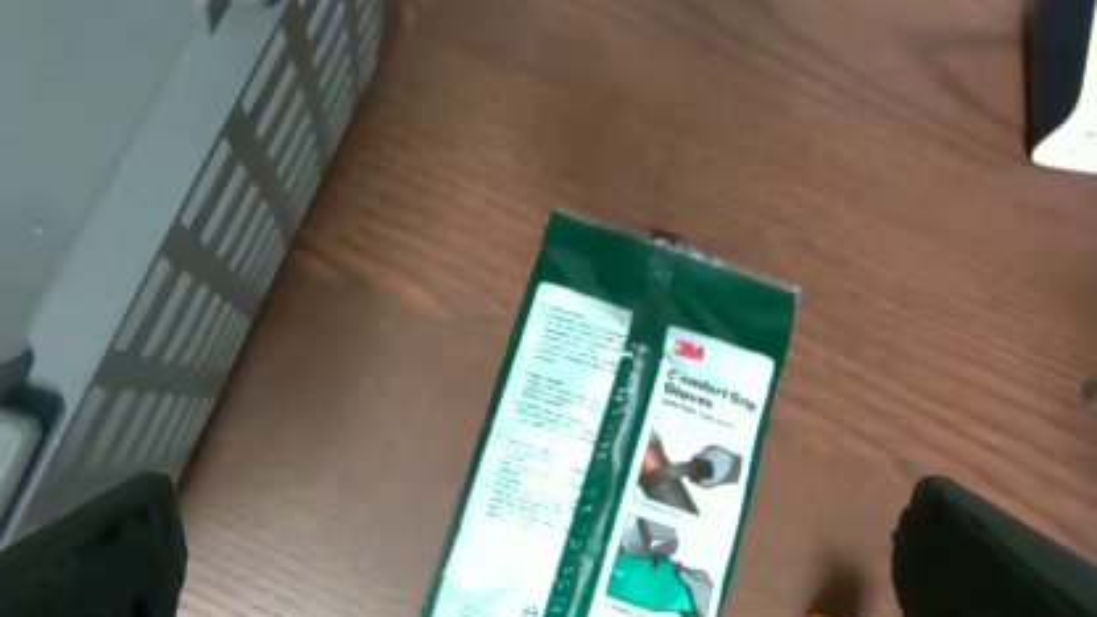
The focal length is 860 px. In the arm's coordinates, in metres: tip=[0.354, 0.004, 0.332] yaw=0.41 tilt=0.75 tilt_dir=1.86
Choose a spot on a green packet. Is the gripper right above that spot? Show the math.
Green packet: at (584, 584)
Where the gripper would land: (448, 479)
Error right in the picture ≈ 0.065 m
Error up in the picture ≈ -0.047 m
Picture right, in the arm's axes = (cos(yaw), sin(yaw)) = (cos(0.41), sin(0.41)) = (0.917, 0.399)
Picture up, in the arm's axes = (-sin(yaw), cos(yaw)) = (-0.399, 0.917)
Move = error right × picture right + error up × picture up = 0.065 × (0.917, 0.399) + (-0.047) × (-0.399, 0.917) = (0.078, -0.017) m
Goal = tip + move = (0.354, 0.004) + (0.078, -0.017) = (0.432, -0.013) m
Length of the move = √(0.078² + (-0.017)²) = 0.080 m
Lined up (within 0.02 m)? 0.080 ≥ 0.02, so no
